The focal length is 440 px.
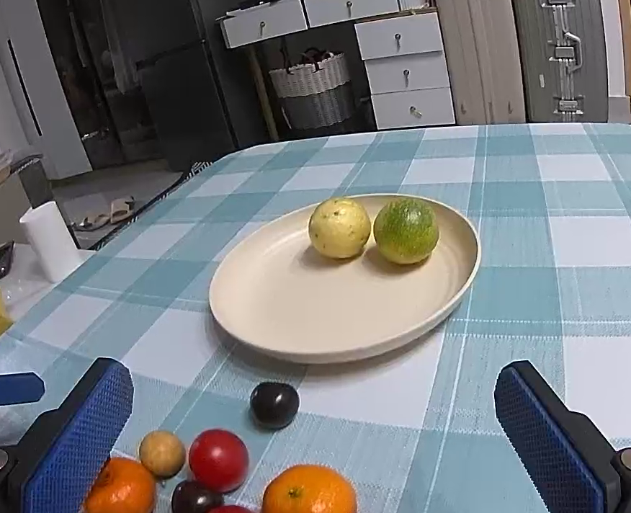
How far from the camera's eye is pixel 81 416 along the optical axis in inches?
3.24

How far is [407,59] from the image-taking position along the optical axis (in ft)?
5.299

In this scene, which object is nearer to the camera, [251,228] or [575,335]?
[575,335]

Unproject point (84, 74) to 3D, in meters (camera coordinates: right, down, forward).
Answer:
(-1.463, -1.141, 2.353)

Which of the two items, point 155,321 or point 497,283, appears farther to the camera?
point 155,321

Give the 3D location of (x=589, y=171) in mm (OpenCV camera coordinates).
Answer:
(287, -87, 393)

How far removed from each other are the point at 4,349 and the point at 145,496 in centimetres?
29.1

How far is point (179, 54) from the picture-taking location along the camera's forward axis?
1.927 metres

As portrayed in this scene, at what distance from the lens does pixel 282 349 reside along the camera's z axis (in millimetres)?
243

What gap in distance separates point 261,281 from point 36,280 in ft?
1.961

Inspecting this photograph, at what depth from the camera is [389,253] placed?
31.3 cm

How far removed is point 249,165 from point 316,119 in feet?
4.374

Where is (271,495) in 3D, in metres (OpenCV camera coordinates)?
(-0.018, 0.098, 0.162)

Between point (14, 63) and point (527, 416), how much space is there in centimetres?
354.5

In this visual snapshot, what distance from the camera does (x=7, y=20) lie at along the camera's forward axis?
224.5 centimetres

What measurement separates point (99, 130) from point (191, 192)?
2.435 m

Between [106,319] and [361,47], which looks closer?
[106,319]

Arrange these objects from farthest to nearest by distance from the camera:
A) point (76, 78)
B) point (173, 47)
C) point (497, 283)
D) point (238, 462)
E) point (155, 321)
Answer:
1. point (76, 78)
2. point (173, 47)
3. point (155, 321)
4. point (497, 283)
5. point (238, 462)

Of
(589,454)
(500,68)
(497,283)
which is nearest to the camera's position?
(589,454)

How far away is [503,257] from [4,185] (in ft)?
4.350

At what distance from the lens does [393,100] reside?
1743 millimetres

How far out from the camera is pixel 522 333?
243mm

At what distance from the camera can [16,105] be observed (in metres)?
2.649
